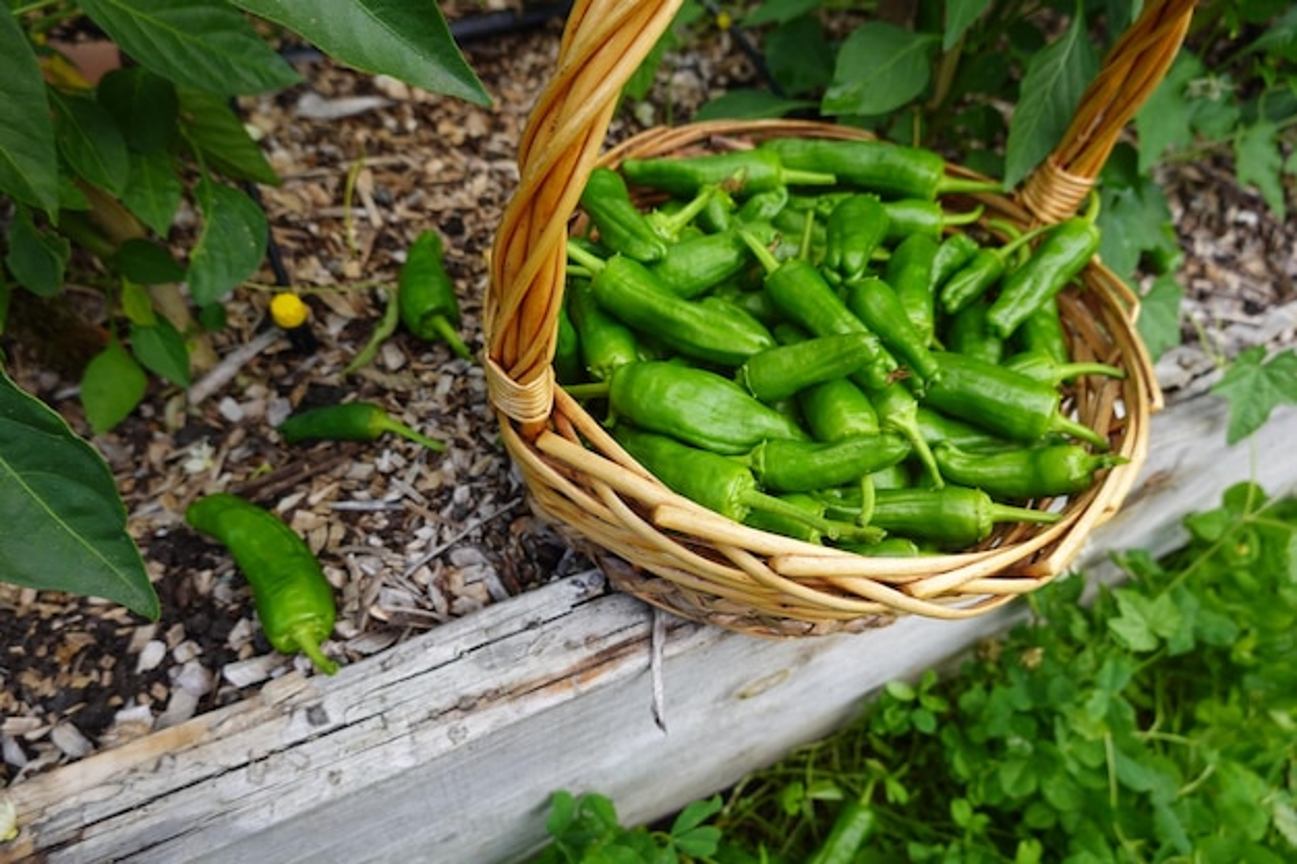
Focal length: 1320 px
Prompt: how wide would u say the curved green pepper at (x=695, y=407) is
Answer in centimetres. Format: JSON
Response: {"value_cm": 3.3}

Prompt: The pepper stem at (x=811, y=519) — real length, in centimetres? Format: JSON
Response: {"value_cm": 5.9}

Prompt: For a two-finger grasp, how wide is the green pepper on ground at (x=274, y=574), in centimetres? Format: JSON
Response: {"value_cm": 3.2}

Prompt: Determine the length of the green pepper at (x=717, y=481). Answer in centimetres. Format: JSON
Response: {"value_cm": 11.7}

Prompt: What's your best estimate of how long the curved green pepper at (x=695, y=407) is, in centimetres? Format: JSON
Response: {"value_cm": 10.4}

